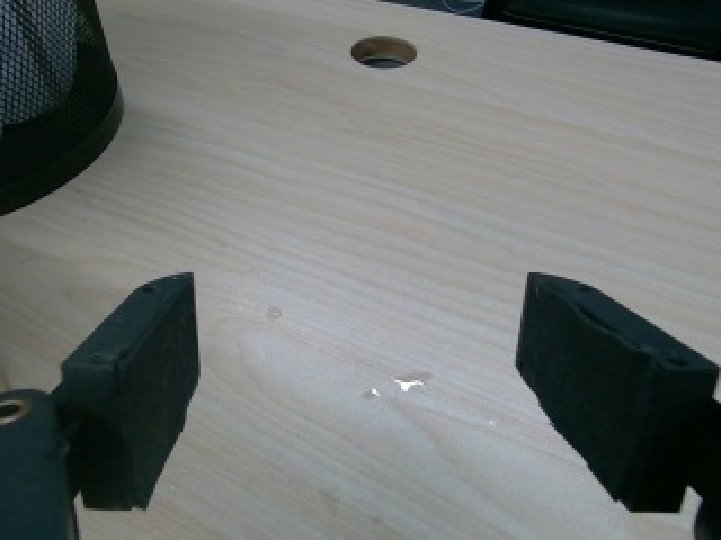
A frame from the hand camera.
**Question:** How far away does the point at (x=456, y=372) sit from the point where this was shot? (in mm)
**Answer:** Somewhere near 202 mm.

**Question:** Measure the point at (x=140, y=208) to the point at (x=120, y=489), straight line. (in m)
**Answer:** That's roughly 0.213 m.

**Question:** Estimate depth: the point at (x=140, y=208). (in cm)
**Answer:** 25.1 cm or so.

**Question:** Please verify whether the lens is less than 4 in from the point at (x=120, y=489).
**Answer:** Yes.

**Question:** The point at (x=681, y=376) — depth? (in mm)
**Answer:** That's 69 mm.

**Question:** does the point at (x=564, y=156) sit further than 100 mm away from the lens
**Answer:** Yes.

